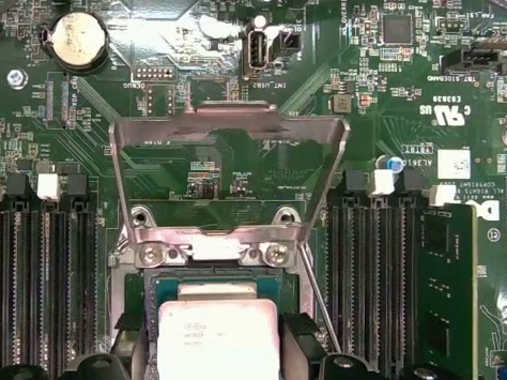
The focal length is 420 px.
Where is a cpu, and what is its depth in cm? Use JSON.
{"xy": [219, 347], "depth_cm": 13.4}
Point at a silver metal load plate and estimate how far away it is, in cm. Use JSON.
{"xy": [230, 121], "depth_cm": 16.3}
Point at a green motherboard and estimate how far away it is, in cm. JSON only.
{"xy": [169, 63], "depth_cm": 16.3}
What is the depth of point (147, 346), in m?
0.141
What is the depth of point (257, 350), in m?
0.134
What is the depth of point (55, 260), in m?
0.157
